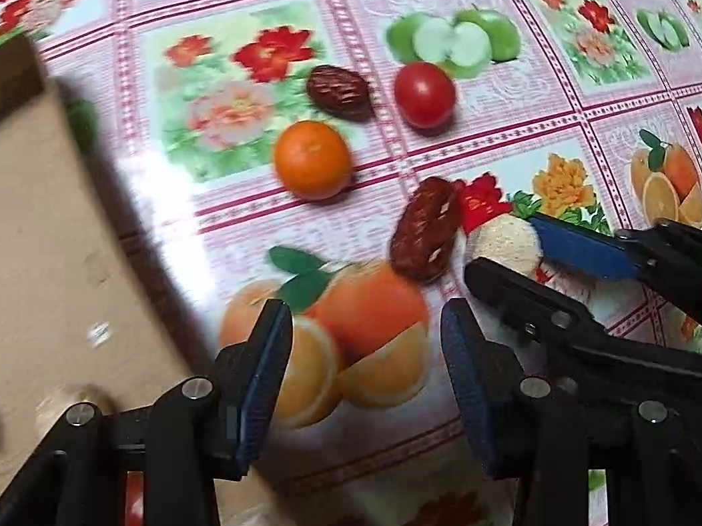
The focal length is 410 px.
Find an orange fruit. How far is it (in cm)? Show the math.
Location: (313, 159)
Opposite edges: (288, 127), (336, 193)
Span in pixels = sqrt((336 - 288)^2 + (193 - 127)^2) = 82 px
Real span ≈ 3.4 cm
Distance from the camera = focal length * real span / span in pixels = 410 * 3.4 / 82 = 17.0 cm
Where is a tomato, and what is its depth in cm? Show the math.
Location: (424, 93)
Opposite edges: (394, 96), (455, 96)
Span in pixels = 455 - 394 = 61 px
Real span ≈ 2.8 cm
Distance from the camera = focal length * real span / span in pixels = 410 * 2.8 / 61 = 18.8 cm
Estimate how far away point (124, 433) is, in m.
0.066
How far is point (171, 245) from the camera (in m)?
0.165
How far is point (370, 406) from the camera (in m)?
0.162
